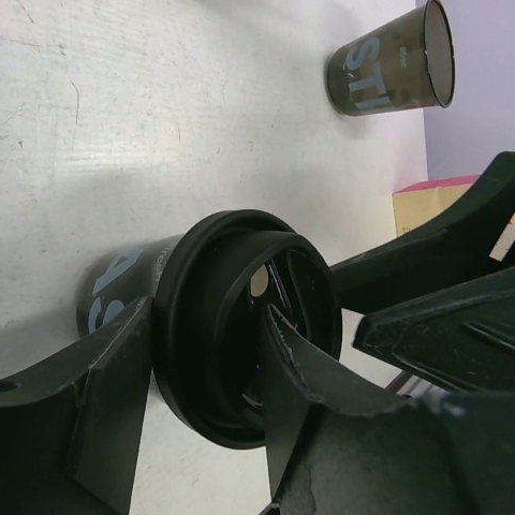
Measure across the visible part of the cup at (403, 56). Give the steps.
Physical span ≈ 11.5 cm
Endpoints: (327, 64), (453, 52)
Span in pixels = √((453 - 327)² + (64 - 52)²) = 127 px
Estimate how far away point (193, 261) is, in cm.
14.0
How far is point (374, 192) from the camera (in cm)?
47.9
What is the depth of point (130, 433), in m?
0.108
